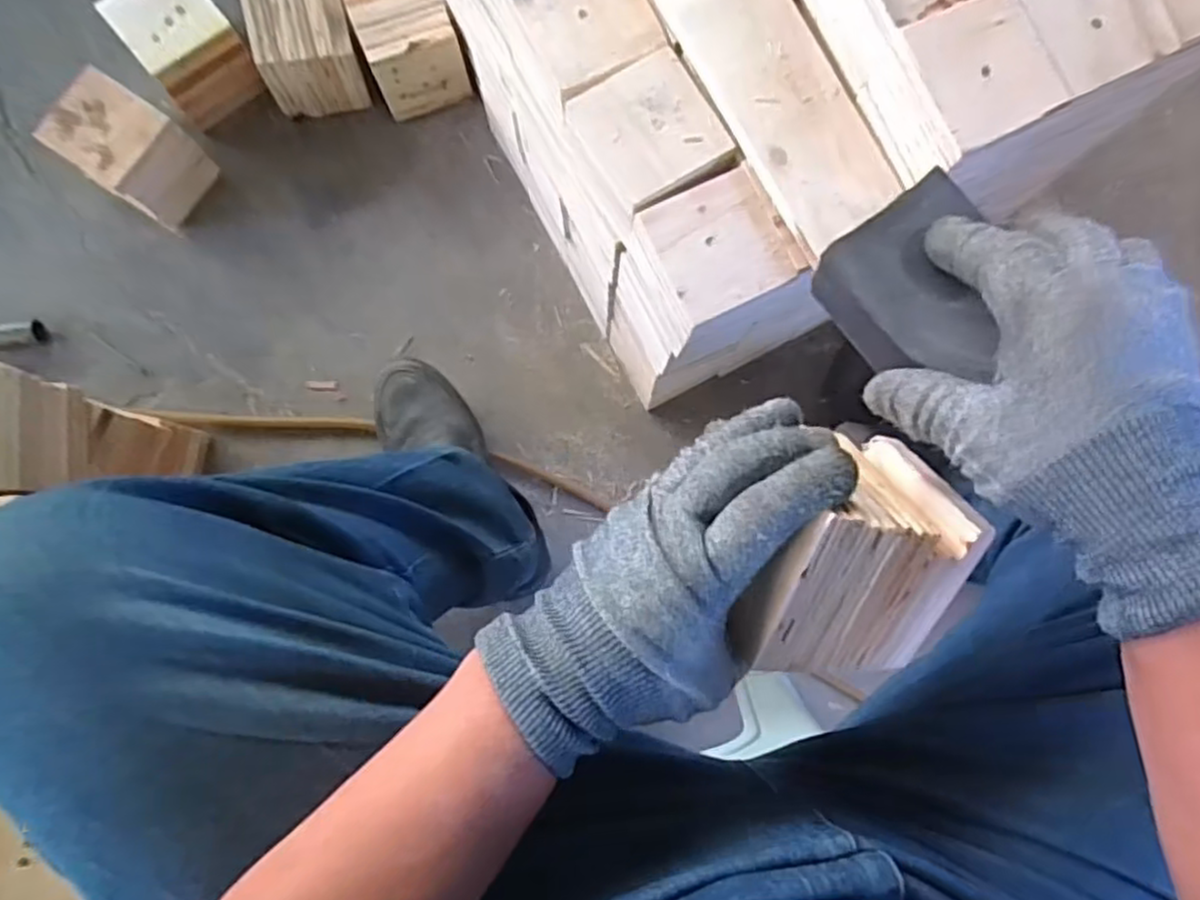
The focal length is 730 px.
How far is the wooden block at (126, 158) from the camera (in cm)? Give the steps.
Edges: (59, 96), (201, 201)
Real size: about 18.1 cm
Apparent size = sqrt((201 - 59)^2 + (201 - 96)^2) = 177 px
Depth = focal length * real size / apparent size = 730 * 18.1 / 177 = 74.6 cm
